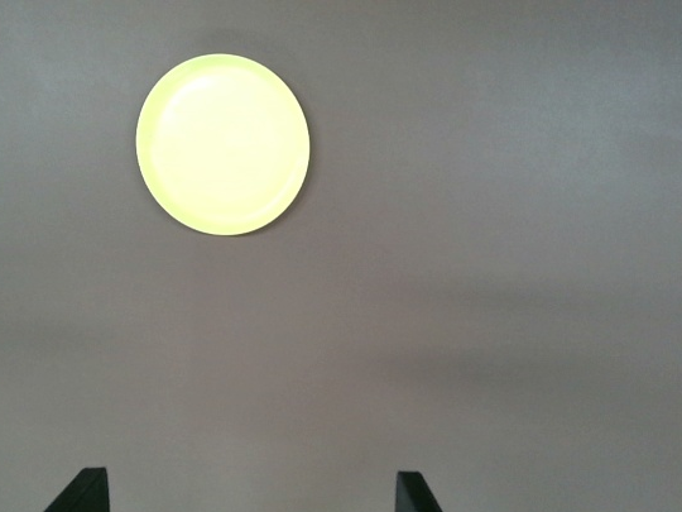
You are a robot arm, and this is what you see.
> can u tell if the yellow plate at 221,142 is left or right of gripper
Left, I think.
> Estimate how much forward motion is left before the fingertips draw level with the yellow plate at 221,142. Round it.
Still 39 cm.
